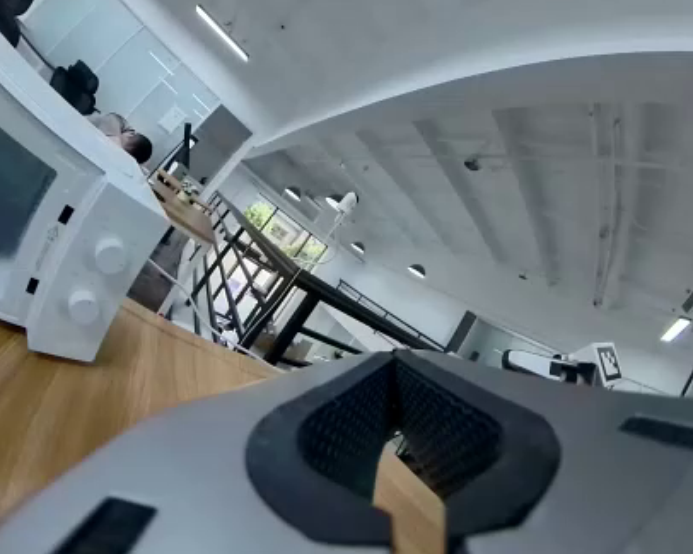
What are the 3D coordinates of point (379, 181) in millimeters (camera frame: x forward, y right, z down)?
(5835, 768, -2270)

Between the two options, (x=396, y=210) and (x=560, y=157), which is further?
(x=396, y=210)

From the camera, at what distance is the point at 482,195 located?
13.201ft

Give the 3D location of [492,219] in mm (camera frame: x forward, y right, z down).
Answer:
(4479, 2858, -1067)

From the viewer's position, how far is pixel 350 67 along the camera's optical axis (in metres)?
3.045

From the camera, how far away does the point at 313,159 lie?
6.705 m

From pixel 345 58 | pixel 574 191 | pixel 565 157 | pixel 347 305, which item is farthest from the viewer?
pixel 345 58

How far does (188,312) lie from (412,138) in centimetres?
399.5

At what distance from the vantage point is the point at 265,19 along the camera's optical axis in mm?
2995

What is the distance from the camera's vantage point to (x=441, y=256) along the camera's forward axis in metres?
7.488

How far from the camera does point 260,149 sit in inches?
174.68

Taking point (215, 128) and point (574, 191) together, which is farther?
point (215, 128)

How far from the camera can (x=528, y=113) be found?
200.7 cm

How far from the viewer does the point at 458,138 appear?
125.86 inches

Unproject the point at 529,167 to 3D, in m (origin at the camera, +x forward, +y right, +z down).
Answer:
(2.701, 2.438, -1.385)

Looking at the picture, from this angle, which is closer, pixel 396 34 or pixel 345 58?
pixel 396 34

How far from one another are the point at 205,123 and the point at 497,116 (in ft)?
16.618

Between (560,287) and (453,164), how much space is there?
13.257ft

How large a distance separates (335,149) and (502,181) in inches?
154.03

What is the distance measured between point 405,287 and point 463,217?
342.0 centimetres

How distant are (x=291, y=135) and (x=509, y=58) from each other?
279.7 cm

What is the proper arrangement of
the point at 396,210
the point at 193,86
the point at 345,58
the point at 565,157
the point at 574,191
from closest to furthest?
the point at 565,157 < the point at 574,191 < the point at 345,58 < the point at 193,86 < the point at 396,210

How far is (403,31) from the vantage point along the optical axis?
6.573 feet
